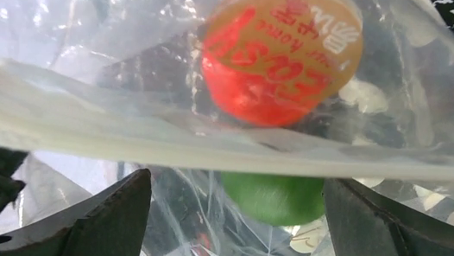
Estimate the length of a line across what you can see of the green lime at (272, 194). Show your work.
Real size ≈ 2.5 cm
Edge pixels: (271, 224), (273, 175)
Size in the image = sqrt((273 - 271)^2 + (224 - 175)^2) = 49 px
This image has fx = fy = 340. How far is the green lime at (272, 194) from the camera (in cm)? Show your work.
Distance from the camera = focal length * real size / size in the image = 340 * 2.5 / 49 = 17.3 cm
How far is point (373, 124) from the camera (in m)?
0.174
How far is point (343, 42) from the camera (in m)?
0.157
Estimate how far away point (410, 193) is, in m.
0.174
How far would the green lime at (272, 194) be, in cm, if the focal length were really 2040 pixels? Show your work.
Distance from the camera = focal length * real size / size in the image = 2040 * 2.5 / 49 = 104.1 cm
